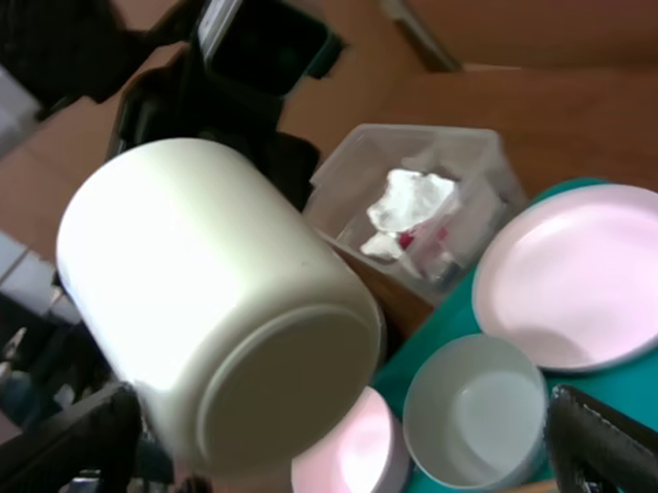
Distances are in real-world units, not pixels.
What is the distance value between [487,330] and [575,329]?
73 mm

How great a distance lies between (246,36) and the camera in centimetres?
18.8

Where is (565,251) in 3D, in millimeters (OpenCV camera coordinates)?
(225, 5, 415)

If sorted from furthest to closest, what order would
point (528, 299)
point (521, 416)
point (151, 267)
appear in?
point (528, 299) → point (521, 416) → point (151, 267)

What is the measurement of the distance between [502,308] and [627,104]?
0.913 ft

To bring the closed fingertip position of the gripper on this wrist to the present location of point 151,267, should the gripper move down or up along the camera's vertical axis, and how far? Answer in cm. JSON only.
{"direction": "up", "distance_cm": 3.0}

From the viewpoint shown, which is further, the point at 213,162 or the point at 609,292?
the point at 609,292

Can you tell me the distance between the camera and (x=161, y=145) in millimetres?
126

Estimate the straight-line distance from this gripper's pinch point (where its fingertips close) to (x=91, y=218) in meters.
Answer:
0.078

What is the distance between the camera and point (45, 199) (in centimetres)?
74.4

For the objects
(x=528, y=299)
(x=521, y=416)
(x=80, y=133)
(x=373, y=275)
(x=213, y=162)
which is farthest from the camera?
(x=80, y=133)

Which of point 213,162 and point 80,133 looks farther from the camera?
point 80,133

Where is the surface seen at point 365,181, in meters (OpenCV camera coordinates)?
(0.060, -0.106, 0.723)

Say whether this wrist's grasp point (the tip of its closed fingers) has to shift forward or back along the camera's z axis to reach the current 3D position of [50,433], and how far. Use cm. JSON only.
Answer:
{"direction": "back", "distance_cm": 2.4}

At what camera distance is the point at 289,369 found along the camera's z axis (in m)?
0.097

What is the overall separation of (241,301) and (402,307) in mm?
459

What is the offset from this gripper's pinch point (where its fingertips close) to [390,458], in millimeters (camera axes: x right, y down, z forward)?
(47, 137, 263)

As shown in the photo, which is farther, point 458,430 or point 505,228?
point 505,228

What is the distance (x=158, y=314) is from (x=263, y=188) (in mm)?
46

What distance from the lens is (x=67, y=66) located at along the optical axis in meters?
0.232

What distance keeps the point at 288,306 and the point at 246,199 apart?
0.118 ft

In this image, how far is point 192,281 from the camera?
92 millimetres

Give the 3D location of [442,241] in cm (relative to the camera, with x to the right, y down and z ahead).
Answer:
(11.2, -0.5, 43.7)

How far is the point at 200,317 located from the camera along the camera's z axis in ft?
0.287

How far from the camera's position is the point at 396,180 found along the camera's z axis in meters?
0.684

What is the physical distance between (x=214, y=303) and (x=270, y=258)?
14 mm

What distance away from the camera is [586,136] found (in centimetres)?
49.5
